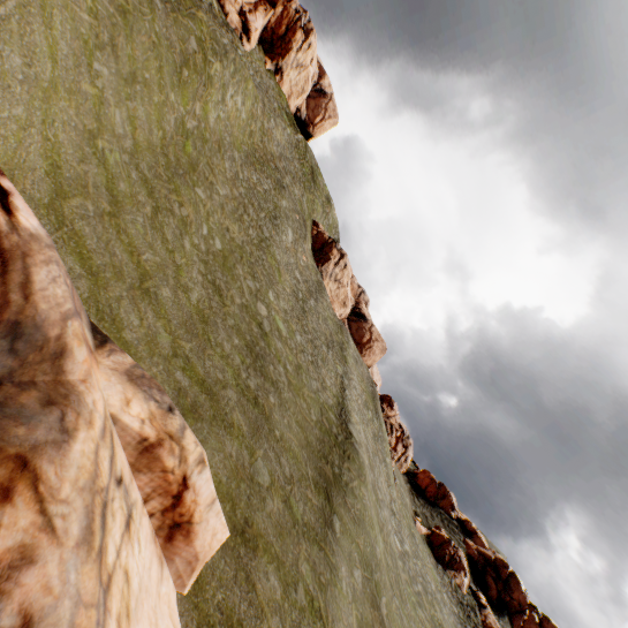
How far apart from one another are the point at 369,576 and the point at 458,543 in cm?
4041

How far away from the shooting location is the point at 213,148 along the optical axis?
28.4 meters

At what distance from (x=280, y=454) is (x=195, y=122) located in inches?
881

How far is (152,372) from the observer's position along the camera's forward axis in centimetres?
1329

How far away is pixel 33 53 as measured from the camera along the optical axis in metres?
10.6

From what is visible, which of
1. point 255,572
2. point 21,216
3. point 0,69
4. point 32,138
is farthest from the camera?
point 255,572

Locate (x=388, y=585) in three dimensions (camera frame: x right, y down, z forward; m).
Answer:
(4.75, 17.29, 23.86)

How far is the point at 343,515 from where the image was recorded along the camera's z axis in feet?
70.4

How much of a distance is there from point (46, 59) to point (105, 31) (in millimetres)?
6033

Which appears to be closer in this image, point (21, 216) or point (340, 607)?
point (21, 216)

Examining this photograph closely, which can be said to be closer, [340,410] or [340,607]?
[340,607]

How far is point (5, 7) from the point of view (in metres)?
9.67

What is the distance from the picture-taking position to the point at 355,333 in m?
58.8

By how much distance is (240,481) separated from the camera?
14.7 meters

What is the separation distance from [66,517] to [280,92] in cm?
7229

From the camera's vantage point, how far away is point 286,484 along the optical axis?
17.7m

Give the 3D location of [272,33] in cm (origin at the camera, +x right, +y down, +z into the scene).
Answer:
(-696, -4660, 6029)

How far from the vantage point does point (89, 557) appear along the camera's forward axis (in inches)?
201

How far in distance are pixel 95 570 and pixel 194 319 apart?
13.6m

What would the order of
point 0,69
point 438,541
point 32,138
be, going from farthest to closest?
point 438,541
point 32,138
point 0,69

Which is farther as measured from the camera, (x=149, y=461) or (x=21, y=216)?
(x=149, y=461)

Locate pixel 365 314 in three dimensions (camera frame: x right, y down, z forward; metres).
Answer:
(8.78, -0.08, 62.95)

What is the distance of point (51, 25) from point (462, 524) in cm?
7018
